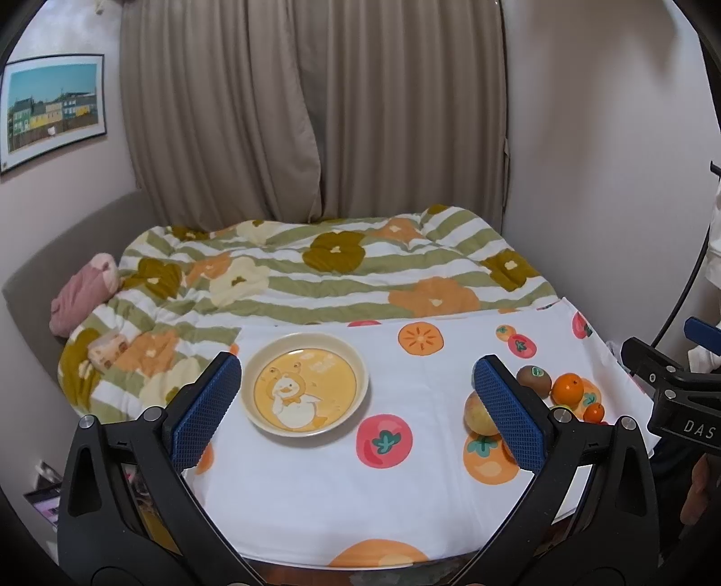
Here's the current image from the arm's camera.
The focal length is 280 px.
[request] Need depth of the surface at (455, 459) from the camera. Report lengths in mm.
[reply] Approximately 283 millimeters
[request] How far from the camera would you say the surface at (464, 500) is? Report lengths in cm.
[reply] Approximately 23.1 centimeters
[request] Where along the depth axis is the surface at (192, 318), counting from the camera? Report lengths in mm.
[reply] Approximately 831 millimeters
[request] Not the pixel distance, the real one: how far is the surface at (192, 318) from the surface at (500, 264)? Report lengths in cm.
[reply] Approximately 114.5 centimeters
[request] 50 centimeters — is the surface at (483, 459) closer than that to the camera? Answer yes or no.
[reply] Yes
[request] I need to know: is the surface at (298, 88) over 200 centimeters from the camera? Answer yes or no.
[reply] No
